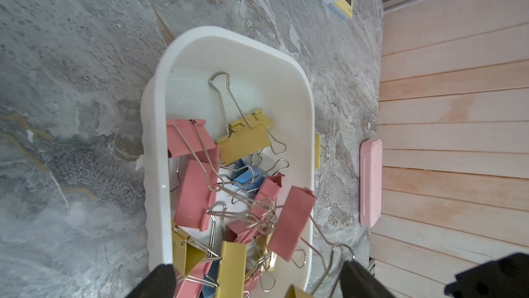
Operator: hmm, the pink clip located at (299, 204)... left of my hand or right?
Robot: Right.
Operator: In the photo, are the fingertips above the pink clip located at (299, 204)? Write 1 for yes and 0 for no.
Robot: 0.
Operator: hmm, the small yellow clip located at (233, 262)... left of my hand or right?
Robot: Left.
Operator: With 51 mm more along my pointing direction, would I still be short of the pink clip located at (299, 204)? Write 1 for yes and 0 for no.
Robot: 1
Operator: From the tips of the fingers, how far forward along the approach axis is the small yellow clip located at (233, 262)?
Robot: 7 cm.
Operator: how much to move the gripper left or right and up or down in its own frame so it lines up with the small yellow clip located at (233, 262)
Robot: Left 2 cm, then down 9 cm.
